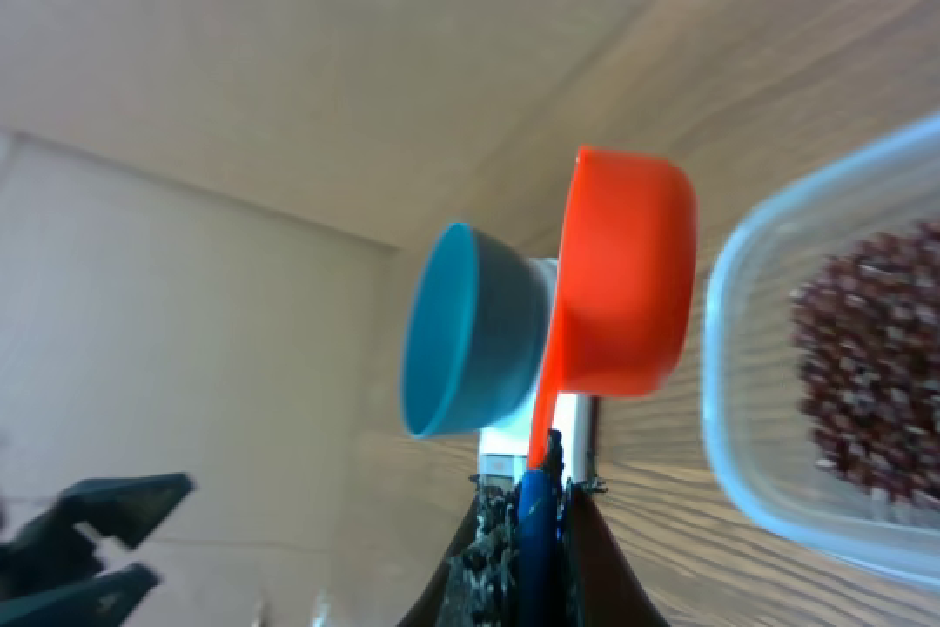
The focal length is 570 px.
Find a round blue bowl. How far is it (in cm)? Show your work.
Pixel: (481, 302)
Opposite edges: (458, 432), (494, 239)
Span in pixels = sqrt((494 - 458)^2 + (432 - 239)^2) = 196 px
True span: about 13.7 cm
Distance = focal length * true span / span in pixels = 570 * 13.7 / 196 = 39.8 cm
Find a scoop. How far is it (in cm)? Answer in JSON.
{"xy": [629, 232], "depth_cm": 12.0}
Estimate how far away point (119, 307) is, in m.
0.98
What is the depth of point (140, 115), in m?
0.79
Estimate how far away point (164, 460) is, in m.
1.00
